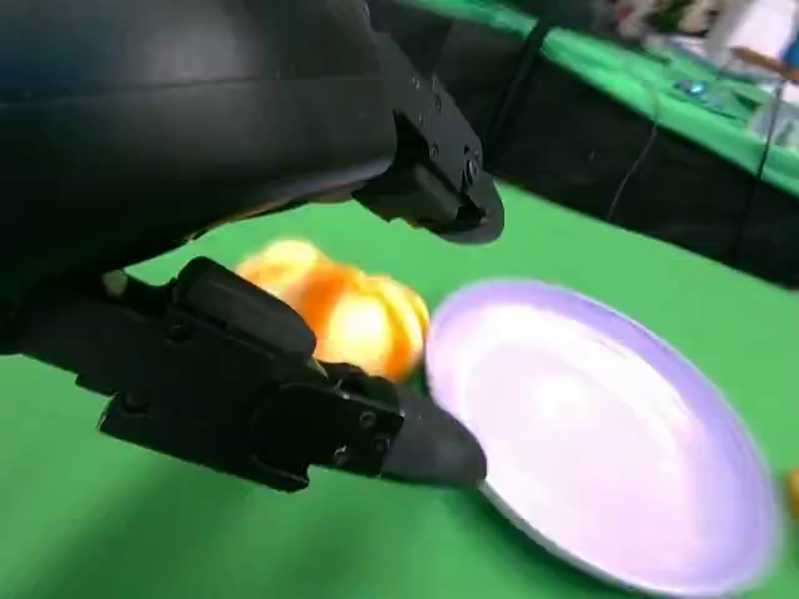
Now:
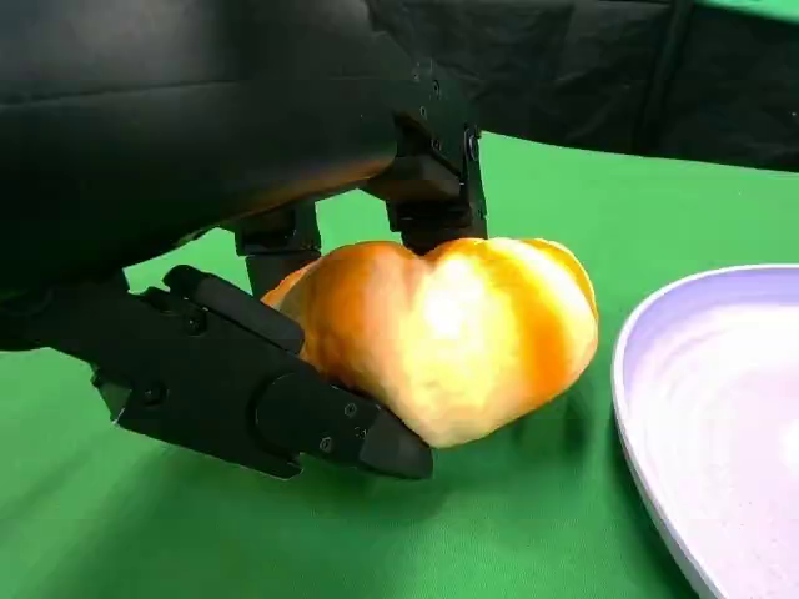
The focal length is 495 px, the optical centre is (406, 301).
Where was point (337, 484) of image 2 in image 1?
hidden
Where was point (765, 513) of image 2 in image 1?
[488, 412]
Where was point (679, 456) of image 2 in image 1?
[454, 383]
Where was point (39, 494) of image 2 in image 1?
[60, 380]
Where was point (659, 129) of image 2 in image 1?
[501, 142]
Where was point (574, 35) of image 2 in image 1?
[449, 48]
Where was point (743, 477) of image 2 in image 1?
[482, 395]
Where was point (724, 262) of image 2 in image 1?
[509, 271]
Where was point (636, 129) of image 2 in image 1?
[483, 138]
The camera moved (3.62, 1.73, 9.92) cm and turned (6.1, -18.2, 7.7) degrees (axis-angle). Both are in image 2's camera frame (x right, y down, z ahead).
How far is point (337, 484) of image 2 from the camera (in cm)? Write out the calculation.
Same point in image 1: hidden, so can't triangulate
Depth ≈ 14.3 cm
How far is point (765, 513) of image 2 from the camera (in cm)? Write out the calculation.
Same point in image 1: (488, 412)
Lens distortion: small
With the camera's turn undone = (488, 412) rotated by (-6.1, 18.2, -7.7) degrees = (691, 461)
Disparity in x = 691 − 765 = -74 px
Pixels from centre = 691 − 406 = 285 px
Depth = (focal length × move right − pixels from centre × move ahead) / disparity = (495 × 3.62 − 285 × 9.92) / (-74) = (1791.9 − 2827.2) / (-74) = -1035.3 / (-74) = 14.0 cm
